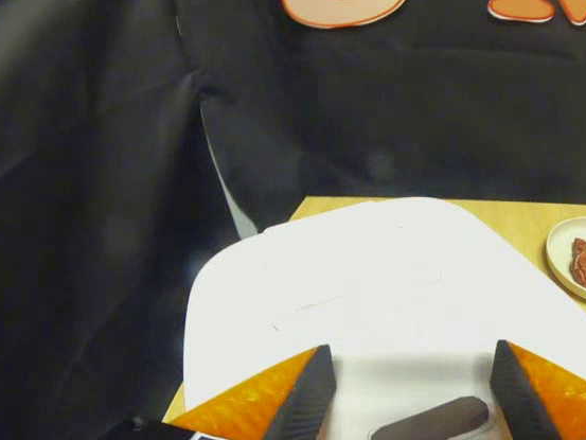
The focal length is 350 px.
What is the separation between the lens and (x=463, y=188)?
0.580m

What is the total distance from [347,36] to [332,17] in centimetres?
5.0

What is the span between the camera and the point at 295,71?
57.4 cm

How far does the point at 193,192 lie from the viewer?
98.7 centimetres

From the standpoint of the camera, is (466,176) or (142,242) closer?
(466,176)

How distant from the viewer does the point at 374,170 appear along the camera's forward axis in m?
0.641

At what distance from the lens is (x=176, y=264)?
3.096 feet

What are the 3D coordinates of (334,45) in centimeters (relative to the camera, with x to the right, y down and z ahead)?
(4.4, -33.3, 50.4)

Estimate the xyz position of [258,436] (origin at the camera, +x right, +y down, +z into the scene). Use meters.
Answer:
(-0.018, 0.075, 0.088)

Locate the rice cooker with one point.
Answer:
[390, 293]

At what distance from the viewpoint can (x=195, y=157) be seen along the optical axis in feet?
3.213

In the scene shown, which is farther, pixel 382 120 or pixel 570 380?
pixel 382 120

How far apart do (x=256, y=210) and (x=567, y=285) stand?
0.921 m

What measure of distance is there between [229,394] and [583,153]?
63.6cm

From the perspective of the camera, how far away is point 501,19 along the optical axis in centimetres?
35.4

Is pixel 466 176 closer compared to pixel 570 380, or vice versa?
pixel 570 380

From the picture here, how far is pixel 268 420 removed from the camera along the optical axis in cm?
9.8

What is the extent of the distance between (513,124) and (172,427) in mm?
599
